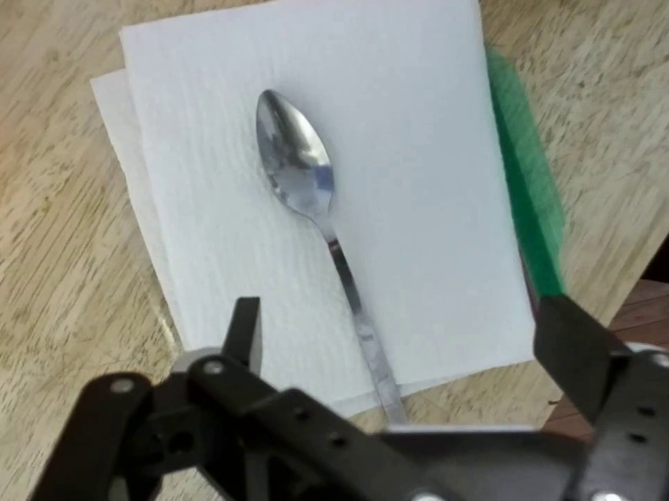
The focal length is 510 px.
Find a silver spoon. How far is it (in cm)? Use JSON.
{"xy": [291, 147], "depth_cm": 20.9}
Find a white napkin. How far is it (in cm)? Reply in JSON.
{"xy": [375, 61], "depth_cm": 21.1}
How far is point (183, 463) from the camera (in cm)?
11.5
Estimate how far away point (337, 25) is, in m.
0.210
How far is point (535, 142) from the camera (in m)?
0.230
